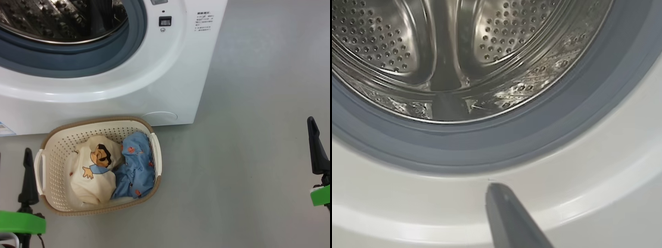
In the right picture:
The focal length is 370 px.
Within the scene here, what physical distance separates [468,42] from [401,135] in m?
0.35

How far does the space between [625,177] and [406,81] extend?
0.41 metres

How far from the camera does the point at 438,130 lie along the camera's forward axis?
36.8 centimetres

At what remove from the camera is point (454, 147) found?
0.35 m

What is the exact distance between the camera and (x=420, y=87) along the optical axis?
666 mm

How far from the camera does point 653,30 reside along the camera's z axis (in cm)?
32.7

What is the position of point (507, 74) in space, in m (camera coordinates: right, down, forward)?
(0.016, -0.087, 0.694)

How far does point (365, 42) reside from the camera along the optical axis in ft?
2.04

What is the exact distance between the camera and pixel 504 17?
655 millimetres

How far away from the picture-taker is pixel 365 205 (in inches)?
13.95

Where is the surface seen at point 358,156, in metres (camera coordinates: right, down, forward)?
(-0.128, 0.030, 0.329)

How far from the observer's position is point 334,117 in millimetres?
304

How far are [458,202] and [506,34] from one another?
37.5 cm

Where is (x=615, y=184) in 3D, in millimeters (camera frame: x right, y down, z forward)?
(113, 61, 392)

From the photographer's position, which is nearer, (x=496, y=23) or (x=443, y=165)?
(x=443, y=165)

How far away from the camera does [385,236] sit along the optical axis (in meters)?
0.36

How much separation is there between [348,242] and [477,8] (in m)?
0.43

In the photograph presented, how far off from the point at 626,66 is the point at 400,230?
0.26 m

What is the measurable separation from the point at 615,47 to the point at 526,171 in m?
0.13
